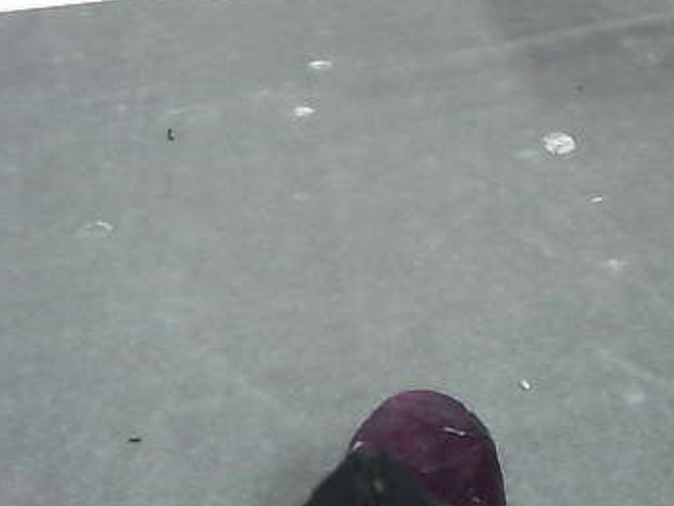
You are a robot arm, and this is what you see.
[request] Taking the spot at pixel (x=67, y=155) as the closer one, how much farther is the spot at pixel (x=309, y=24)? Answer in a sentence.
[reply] Depth difference is 14.9 centimetres.
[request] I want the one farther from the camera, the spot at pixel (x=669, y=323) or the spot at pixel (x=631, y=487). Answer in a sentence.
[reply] The spot at pixel (x=669, y=323) is the more distant one.
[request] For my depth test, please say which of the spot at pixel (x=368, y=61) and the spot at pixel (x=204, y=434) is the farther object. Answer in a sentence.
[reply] The spot at pixel (x=368, y=61) lies farther out.
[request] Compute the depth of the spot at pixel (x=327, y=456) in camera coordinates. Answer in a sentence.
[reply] I'd say 28.2 centimetres.
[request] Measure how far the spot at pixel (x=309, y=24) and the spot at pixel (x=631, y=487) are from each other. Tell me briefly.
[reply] 45.3 centimetres
